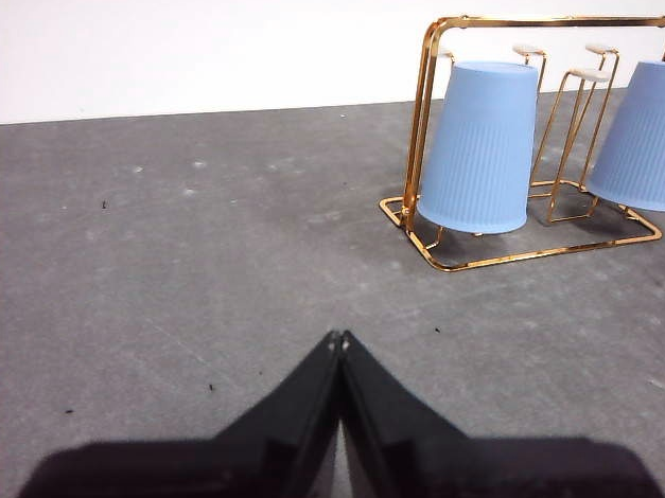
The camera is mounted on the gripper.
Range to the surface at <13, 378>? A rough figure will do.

270mm

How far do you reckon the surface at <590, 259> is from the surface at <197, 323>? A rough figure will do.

312mm

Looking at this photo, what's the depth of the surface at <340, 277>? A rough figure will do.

361mm

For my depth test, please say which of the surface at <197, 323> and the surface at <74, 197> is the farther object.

the surface at <74, 197>

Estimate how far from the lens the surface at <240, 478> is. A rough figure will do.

52mm

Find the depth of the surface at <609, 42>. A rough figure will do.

881mm

